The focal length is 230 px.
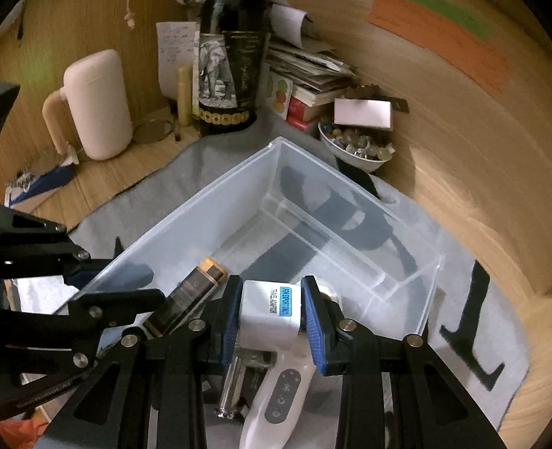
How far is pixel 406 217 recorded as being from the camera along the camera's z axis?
0.835ft

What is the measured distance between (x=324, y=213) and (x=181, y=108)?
273mm

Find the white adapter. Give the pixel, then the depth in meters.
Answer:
(270, 309), 0.100 meters

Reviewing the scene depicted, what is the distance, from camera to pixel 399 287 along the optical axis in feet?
0.58

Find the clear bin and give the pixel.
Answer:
(352, 220)

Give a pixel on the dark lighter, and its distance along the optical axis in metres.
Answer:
[186,296], 0.153 metres

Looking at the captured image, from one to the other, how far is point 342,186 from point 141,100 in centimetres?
36.7

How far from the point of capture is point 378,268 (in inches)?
7.40

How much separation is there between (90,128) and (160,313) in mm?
257

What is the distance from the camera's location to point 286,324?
0.10 m

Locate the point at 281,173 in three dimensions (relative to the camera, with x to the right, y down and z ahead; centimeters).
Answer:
(0.5, -4.4, 19.3)

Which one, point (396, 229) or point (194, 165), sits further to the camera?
point (194, 165)

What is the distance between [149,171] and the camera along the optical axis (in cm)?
25.1

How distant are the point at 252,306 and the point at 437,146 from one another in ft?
1.06

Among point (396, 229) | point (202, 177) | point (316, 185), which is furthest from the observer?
point (202, 177)

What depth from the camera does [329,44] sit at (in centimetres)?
25.8

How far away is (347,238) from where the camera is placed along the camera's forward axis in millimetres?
194

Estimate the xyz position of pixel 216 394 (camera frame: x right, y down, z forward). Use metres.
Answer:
(-0.042, 0.123, 0.125)

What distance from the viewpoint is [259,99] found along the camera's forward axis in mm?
256

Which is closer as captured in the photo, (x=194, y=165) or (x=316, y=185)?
(x=316, y=185)
